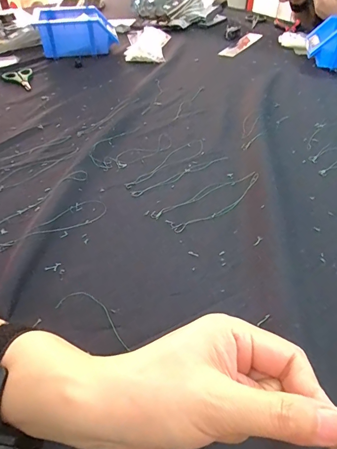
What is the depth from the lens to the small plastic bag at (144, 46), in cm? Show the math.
Edges: (128, 37), (170, 37)
True span parallel to the image plane: about 10.5 cm
Span in the image = 170 - 128 = 42 px
Focal length: about 340 px
Distance from the camera = focal length * true span / span in the image = 340 * 10.5 / 42 = 85.0 cm
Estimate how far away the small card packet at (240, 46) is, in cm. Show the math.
Edges: (223, 56), (257, 33)
True span parallel to the image plane: about 10.6 cm
Span in the image = sqrt((257 - 223)^2 + (56 - 33)^2) = 41 px
Distance from the camera = focal length * true span / span in the image = 340 * 10.6 / 41 = 87.9 cm
